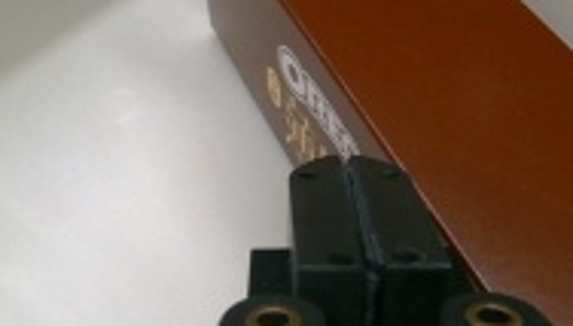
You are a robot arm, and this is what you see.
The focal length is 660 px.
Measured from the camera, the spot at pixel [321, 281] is 0.077m away.
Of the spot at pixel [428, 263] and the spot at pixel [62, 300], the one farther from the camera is the spot at pixel [62, 300].
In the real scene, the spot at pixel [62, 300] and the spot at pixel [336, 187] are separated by 0.098m, point to point.
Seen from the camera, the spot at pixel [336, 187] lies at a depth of 0.095m.
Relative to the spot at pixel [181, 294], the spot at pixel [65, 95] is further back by 0.038m.
